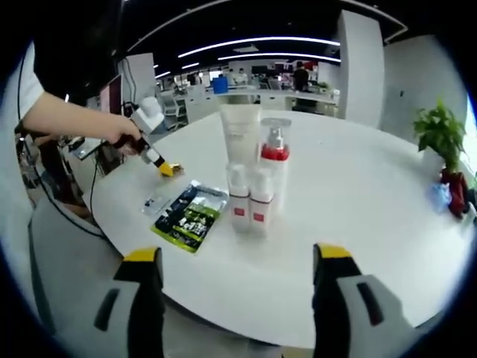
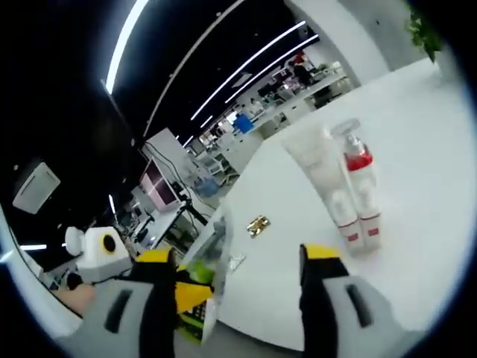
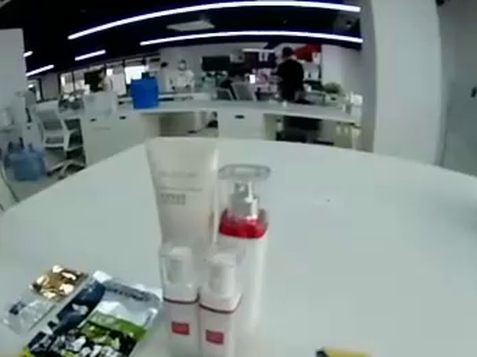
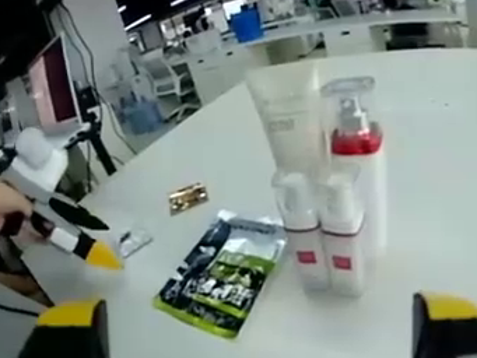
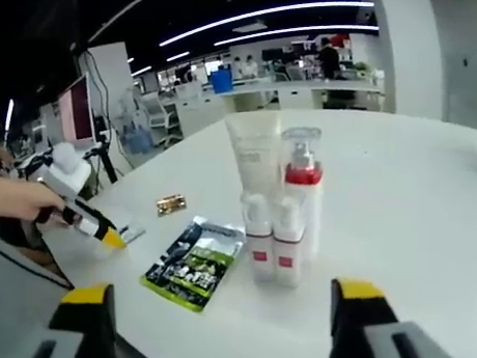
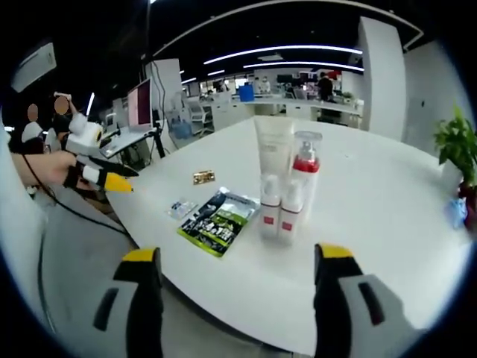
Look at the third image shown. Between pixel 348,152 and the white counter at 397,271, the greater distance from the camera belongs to pixel 348,152.
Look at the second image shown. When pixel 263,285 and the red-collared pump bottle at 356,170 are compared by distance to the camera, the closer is the red-collared pump bottle at 356,170.
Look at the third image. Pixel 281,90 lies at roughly 4083 mm from the camera.
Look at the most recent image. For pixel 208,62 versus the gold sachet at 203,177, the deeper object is pixel 208,62.
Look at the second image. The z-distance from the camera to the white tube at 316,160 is 171 mm.
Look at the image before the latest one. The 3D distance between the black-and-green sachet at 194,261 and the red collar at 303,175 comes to 192 mm.
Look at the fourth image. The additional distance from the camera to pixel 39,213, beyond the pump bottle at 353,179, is 106 mm.
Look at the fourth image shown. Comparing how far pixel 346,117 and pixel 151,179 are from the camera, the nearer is pixel 346,117.
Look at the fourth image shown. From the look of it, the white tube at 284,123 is 224 mm from the camera.
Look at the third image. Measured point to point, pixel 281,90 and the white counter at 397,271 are 3994 mm apart.
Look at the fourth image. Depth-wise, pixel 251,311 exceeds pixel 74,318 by 165 mm.
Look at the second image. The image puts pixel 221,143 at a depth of 3242 mm.
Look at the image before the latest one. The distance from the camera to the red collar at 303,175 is 208 mm.
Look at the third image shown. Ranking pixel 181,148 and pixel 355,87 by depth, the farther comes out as pixel 355,87.
